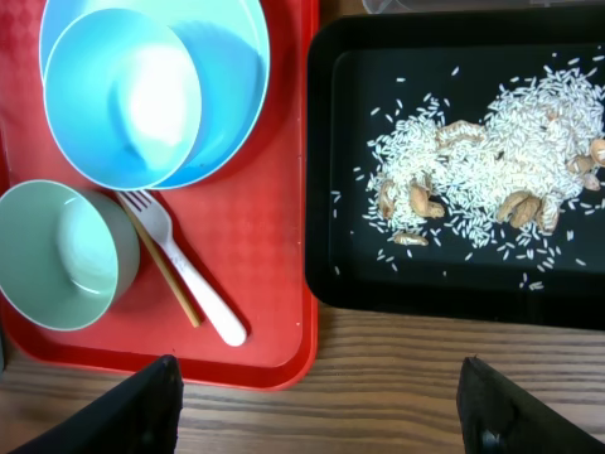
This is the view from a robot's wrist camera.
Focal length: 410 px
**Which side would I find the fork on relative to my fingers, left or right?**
left

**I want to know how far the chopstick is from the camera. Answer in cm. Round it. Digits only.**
34

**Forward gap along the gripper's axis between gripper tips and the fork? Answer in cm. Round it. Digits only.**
24

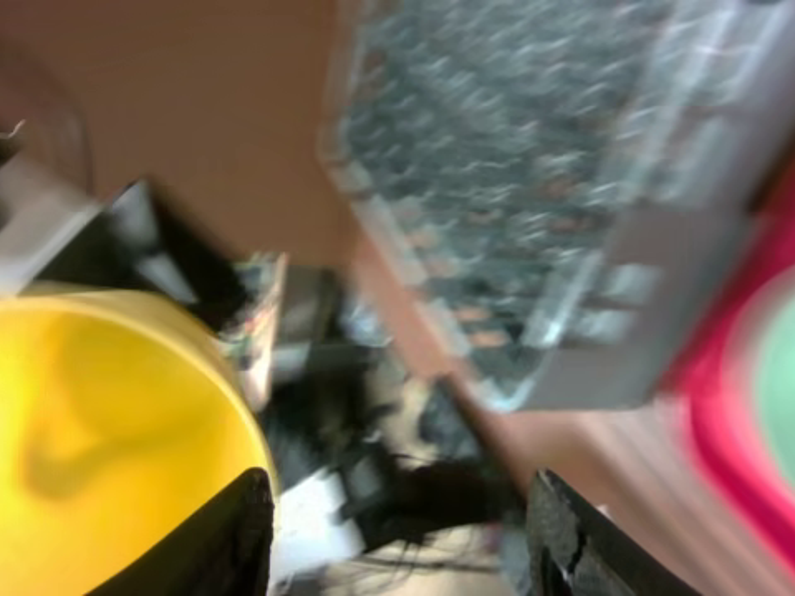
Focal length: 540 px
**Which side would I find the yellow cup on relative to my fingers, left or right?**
left

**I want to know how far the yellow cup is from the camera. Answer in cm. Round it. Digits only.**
13

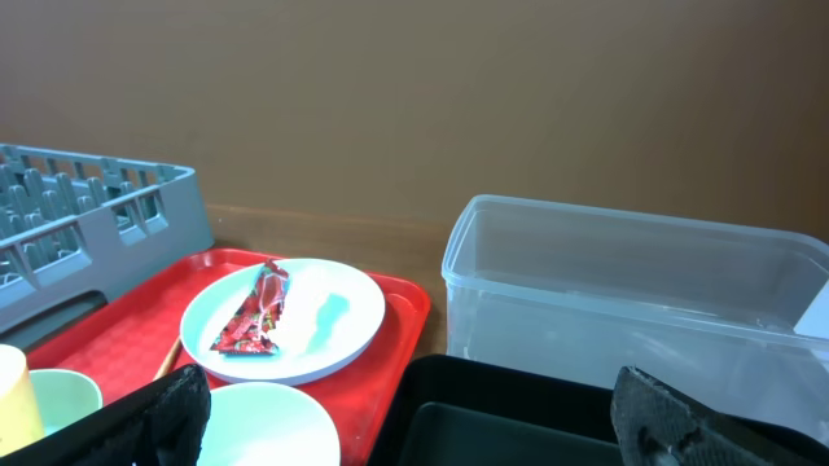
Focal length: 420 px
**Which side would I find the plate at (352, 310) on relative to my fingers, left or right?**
left

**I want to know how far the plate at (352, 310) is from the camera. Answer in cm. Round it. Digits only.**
41

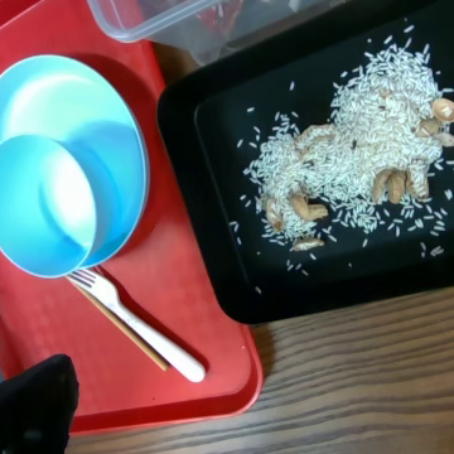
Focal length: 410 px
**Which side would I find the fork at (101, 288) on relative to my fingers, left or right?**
left

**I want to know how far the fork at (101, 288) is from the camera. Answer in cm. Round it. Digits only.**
38

